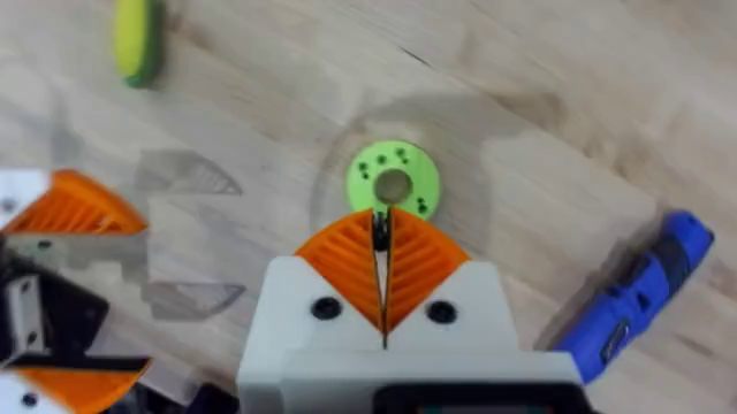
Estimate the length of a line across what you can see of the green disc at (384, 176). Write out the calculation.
Real size ≈ 8.6 cm
Edges: (348, 172), (438, 183)
Size in the image = √((438 − 348)² + (183 − 172)²) = 91 px
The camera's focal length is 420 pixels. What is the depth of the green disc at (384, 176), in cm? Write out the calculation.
Distance = focal length × real size ÷ size in the image = 420 × 8.6 ÷ 91 = 39.7 cm
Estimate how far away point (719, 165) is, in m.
0.406
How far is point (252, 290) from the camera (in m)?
0.444
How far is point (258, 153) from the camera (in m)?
0.418
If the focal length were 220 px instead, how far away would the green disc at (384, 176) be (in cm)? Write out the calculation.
Distance = focal length × real size ÷ size in the image = 220 × 8.6 ÷ 91 = 20.8 cm
